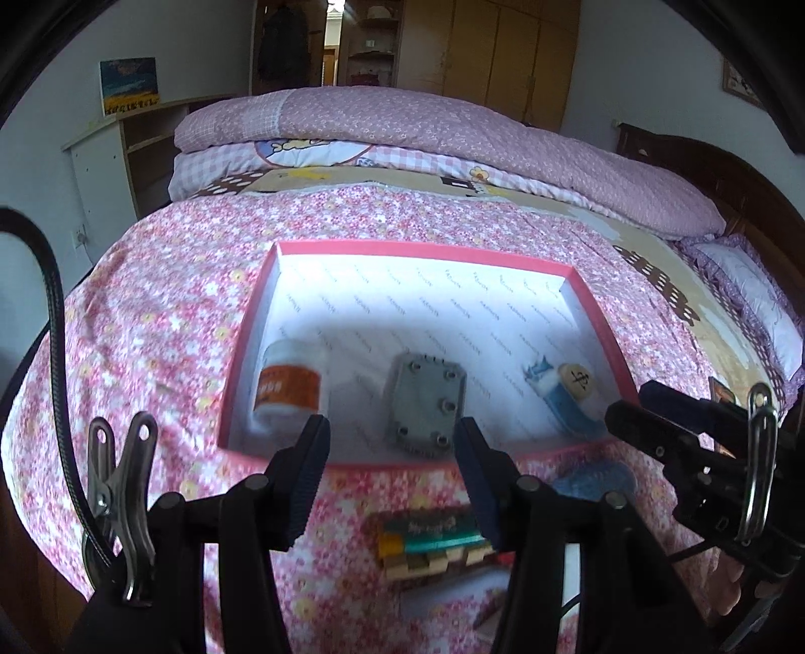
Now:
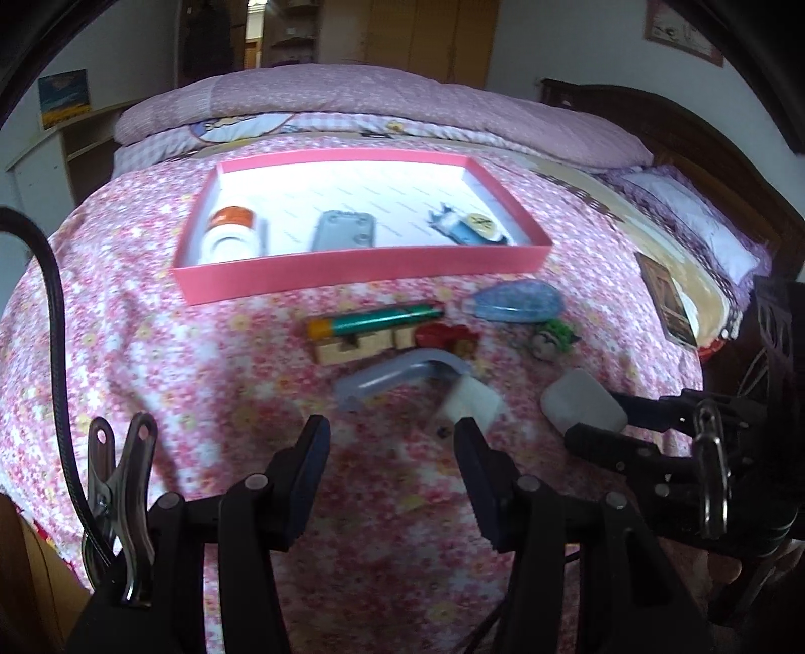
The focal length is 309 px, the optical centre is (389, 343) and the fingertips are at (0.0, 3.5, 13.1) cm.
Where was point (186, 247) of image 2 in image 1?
[234, 391]
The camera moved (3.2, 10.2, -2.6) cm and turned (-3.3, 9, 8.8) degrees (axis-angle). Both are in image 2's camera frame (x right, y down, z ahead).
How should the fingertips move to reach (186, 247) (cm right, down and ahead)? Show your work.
In image 1: (234, 391)
Lens distortion: too large to triangulate
Depth ≈ 17.0 cm
Right of the camera ≈ -13.8 cm
Down from the camera ≈ -6.6 cm
From the fingertips = (right, down, depth) − fingertips = (-13.8, -6.6, 17.0) − (0.0, 3.5, 13.1) = (-13.8, -10.1, 3.9) cm
Between the fingers? no
